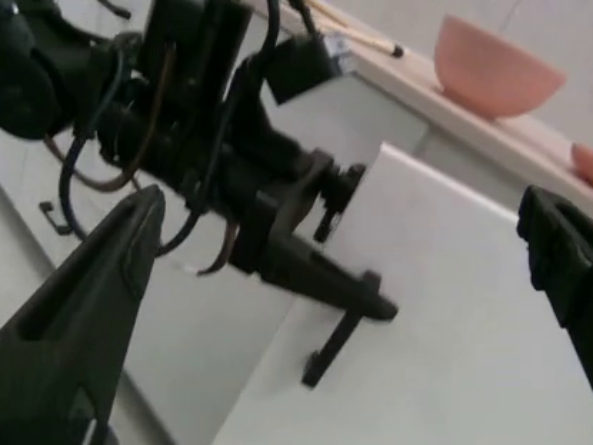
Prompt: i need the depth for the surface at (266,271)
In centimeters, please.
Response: 26.3 centimeters.

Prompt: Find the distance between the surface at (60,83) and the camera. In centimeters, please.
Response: 26.7 centimeters.

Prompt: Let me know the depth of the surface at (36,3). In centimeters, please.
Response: 26.7 centimeters.

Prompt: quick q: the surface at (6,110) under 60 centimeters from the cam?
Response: Yes.

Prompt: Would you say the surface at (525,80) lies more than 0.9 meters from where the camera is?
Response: No.

